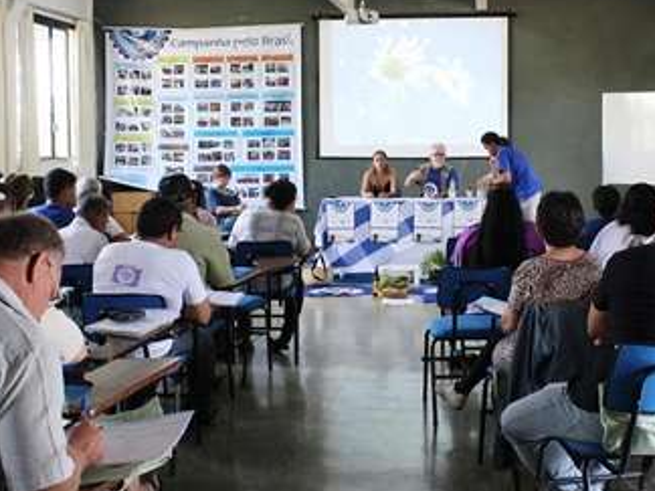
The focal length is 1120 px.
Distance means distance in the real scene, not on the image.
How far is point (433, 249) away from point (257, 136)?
3496 millimetres

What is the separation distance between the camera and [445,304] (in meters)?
5.23

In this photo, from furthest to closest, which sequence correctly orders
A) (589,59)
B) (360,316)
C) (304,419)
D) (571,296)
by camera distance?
(589,59)
(360,316)
(304,419)
(571,296)

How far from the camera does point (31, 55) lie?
11.9m

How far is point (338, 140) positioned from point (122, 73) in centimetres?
278

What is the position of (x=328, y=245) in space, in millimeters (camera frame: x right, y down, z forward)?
(11, 1, 11175)

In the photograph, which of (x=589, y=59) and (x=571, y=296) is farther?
(x=589, y=59)

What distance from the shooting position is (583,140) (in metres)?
13.2

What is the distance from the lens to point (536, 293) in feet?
13.3

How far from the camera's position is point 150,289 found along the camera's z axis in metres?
4.73

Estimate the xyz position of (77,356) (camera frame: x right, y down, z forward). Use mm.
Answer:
(-742, 331, 3351)

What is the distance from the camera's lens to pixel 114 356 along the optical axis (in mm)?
3683

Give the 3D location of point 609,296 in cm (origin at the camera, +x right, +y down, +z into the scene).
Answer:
(84, 15, 331)

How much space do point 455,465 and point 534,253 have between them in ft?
5.23

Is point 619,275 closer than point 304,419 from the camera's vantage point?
Yes

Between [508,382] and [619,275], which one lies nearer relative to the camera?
[619,275]

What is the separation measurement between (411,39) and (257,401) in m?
8.00

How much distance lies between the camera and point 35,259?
2211 millimetres

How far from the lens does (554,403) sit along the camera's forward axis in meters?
3.48

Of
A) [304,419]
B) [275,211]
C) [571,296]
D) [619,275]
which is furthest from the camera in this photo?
[275,211]

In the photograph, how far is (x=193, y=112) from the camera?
13.7 meters

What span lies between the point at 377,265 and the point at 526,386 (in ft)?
23.5

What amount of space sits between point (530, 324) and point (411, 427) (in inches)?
60.1
